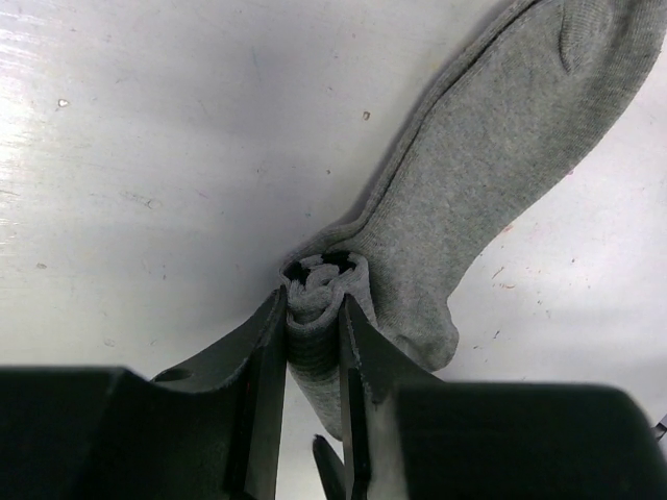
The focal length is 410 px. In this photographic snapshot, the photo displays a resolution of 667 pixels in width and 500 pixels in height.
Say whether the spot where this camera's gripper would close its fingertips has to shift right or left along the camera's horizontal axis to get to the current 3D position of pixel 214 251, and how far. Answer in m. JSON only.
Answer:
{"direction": "left", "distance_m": 0.035}

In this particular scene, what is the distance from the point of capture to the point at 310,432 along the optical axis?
0.716 ft

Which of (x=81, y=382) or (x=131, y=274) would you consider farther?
(x=131, y=274)

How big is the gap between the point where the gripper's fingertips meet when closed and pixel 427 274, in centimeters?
6.2

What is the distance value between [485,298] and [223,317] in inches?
5.61

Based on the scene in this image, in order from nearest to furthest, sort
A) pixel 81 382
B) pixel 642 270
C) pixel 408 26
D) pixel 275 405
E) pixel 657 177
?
1. pixel 81 382
2. pixel 275 405
3. pixel 408 26
4. pixel 657 177
5. pixel 642 270

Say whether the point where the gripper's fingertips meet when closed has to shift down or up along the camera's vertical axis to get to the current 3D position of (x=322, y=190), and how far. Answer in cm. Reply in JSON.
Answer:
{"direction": "up", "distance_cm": 4.0}

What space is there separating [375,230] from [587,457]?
0.13 metres

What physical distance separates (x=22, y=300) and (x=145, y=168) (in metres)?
0.06

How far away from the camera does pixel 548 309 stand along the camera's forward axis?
260 mm

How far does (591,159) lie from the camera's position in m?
0.20

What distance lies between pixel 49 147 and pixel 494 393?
0.393 feet

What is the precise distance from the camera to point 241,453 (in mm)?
69

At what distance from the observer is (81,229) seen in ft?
0.39

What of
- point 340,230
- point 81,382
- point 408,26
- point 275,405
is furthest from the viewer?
point 340,230

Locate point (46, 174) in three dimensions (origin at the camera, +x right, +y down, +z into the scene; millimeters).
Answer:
(-77, -21, 108)

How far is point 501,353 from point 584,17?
0.625ft

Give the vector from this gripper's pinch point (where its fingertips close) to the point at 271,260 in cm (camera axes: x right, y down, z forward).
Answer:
(-1.7, -1.5, 0.3)

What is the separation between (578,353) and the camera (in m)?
0.32

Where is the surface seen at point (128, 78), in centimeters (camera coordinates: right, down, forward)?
(-5.3, -4.5, 10.5)

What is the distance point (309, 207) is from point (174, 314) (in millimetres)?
62

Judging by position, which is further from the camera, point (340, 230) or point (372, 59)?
point (340, 230)

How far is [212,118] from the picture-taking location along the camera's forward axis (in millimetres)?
119

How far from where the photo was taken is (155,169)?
0.12 metres

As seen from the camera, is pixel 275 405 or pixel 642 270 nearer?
pixel 275 405

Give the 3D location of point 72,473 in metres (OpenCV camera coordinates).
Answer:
(-0.020, 0.017, 0.030)

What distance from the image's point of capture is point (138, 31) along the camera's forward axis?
0.10 meters
